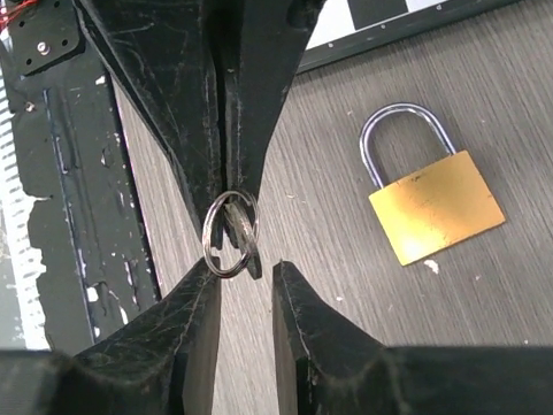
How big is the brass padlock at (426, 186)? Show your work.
Real size ≈ 10.0 cm
Edges: (387, 106), (454, 243)
Size in the image = √((454 − 387)² + (243 − 106)²) = 153 px
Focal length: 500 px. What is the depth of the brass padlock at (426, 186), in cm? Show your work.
Distance = focal length × real size / size in the image = 500 × 10.0 / 153 = 32.7 cm
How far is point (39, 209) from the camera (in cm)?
42.0
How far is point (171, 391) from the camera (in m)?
0.07
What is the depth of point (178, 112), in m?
0.10
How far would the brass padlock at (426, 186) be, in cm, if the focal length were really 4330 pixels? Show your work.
Distance = focal length × real size / size in the image = 4330 × 10.0 / 153 = 283.0 cm
